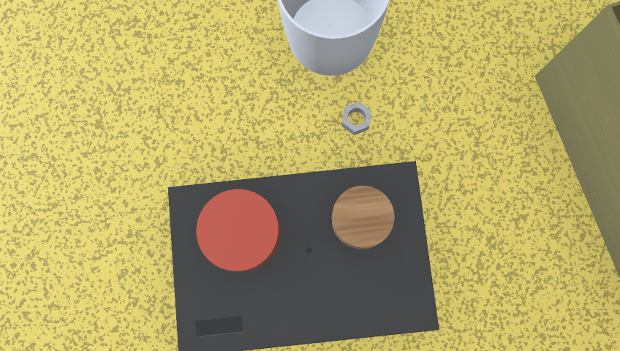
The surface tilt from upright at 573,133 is 0 deg.
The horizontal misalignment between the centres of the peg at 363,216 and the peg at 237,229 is 7.8 cm.
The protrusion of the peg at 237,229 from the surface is 2.1 cm.
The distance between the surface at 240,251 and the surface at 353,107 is 13.0 cm.
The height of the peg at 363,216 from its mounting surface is 1.7 cm.
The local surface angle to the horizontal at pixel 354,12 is 0 deg.
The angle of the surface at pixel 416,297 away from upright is 90 deg.
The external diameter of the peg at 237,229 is 5.1 cm.
